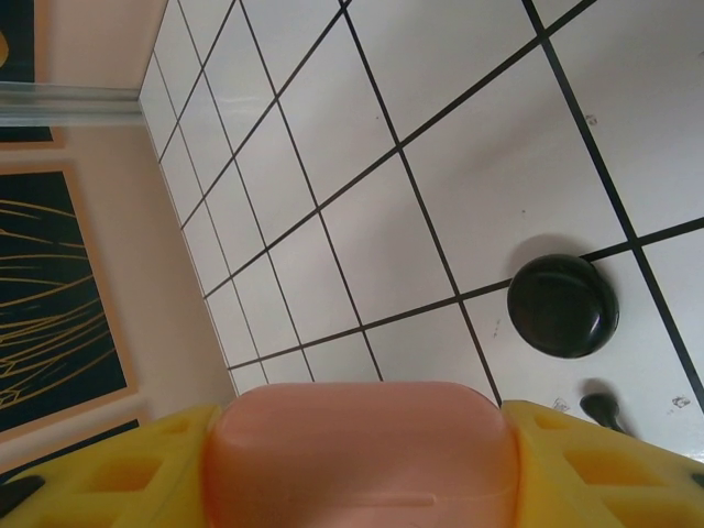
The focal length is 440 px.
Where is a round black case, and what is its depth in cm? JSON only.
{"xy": [561, 306], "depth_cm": 19.5}
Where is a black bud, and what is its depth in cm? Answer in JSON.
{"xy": [600, 408], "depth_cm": 20.4}
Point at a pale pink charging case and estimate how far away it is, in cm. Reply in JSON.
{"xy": [356, 440], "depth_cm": 7.4}
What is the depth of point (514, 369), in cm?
24.2
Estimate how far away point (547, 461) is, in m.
0.067
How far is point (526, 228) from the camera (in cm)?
21.9
